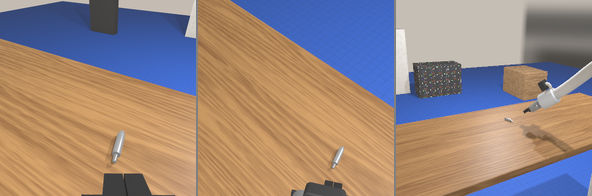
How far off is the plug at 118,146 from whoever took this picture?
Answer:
about 21.7 cm
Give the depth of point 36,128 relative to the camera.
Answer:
about 26.3 cm
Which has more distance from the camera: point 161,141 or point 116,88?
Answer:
point 116,88
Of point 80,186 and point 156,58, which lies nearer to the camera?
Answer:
point 80,186
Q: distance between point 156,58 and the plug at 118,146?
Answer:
about 200.6 cm
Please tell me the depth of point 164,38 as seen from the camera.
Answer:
about 259.8 cm
